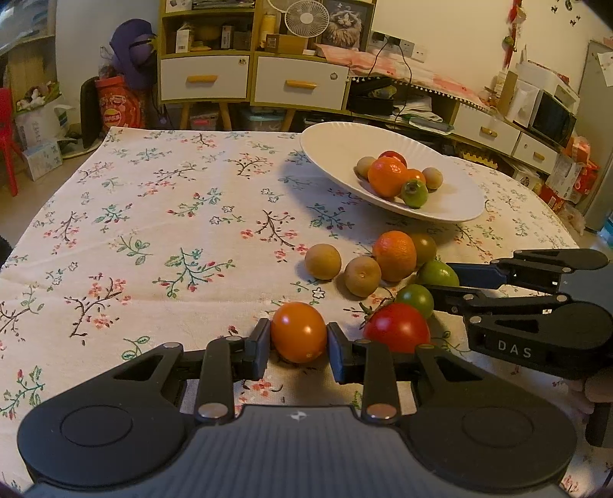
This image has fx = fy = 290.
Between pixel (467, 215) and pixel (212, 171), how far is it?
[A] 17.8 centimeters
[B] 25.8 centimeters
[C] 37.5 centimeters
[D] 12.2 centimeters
B
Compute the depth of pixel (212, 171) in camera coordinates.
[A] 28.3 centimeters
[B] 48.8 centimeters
A
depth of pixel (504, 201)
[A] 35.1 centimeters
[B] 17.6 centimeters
A
